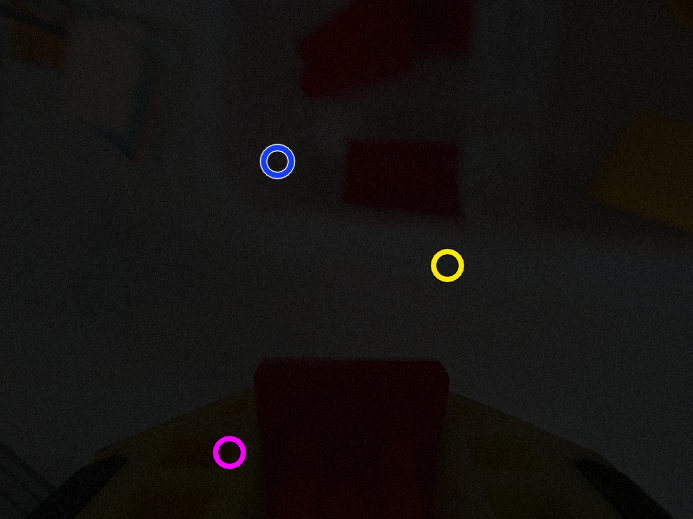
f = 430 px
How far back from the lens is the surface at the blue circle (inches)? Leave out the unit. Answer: 8.2
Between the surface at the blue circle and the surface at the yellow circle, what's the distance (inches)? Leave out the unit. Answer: 3.8
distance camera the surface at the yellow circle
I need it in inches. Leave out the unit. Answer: 7.0
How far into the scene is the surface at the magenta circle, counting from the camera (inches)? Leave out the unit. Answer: 2.6
